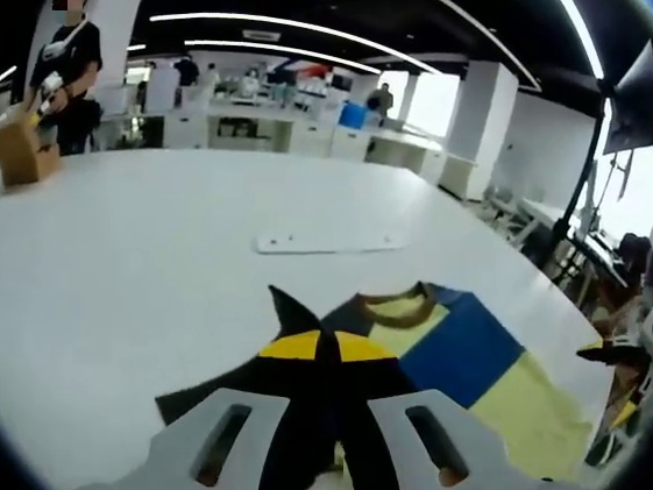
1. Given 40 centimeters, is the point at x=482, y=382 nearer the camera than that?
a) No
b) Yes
b)
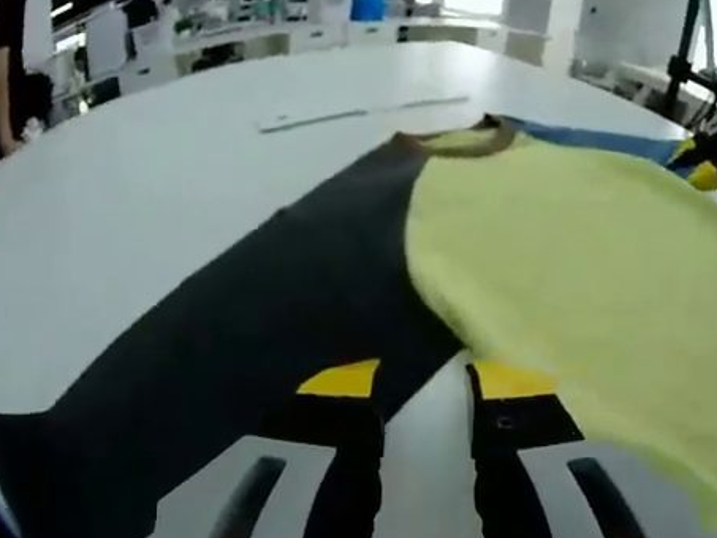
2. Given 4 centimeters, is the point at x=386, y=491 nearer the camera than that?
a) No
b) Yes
a)
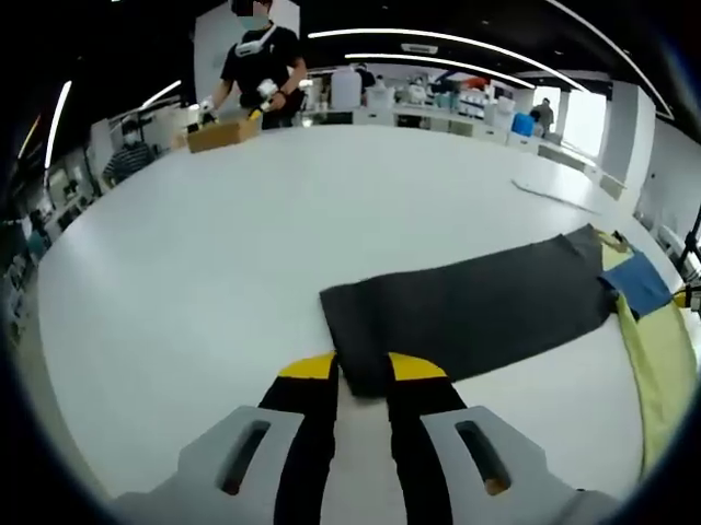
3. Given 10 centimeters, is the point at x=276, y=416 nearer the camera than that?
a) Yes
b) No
a)
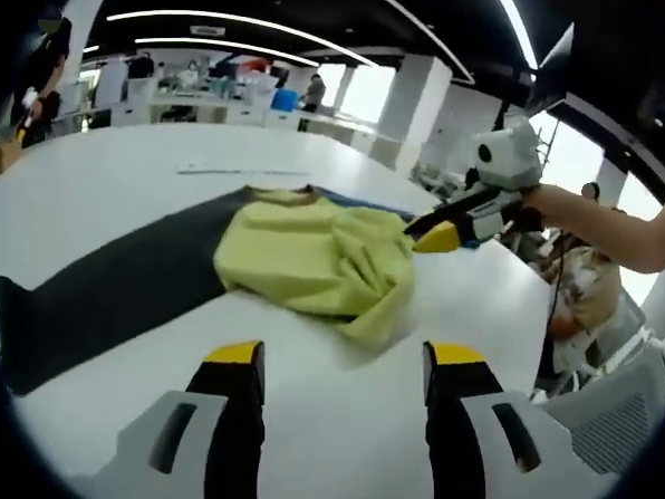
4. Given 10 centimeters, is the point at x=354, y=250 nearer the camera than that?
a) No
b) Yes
a)
